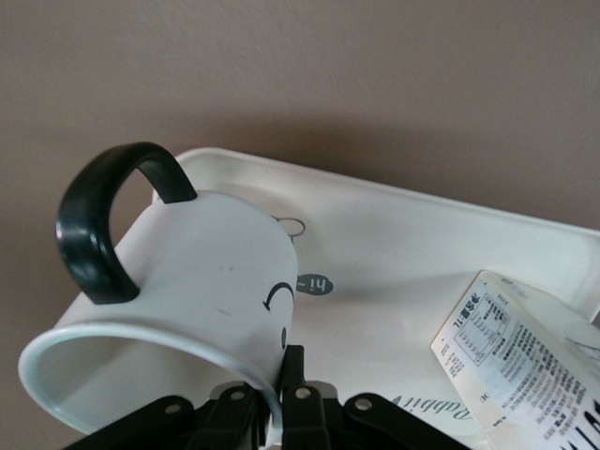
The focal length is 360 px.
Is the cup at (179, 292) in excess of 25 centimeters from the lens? no
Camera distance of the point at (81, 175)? approximately 9.6 centimeters
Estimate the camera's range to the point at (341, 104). approximately 20.6 centimeters
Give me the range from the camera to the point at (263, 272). approximately 14.0 centimeters
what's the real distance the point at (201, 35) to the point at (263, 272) approximately 13.3 centimeters
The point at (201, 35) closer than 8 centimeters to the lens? no
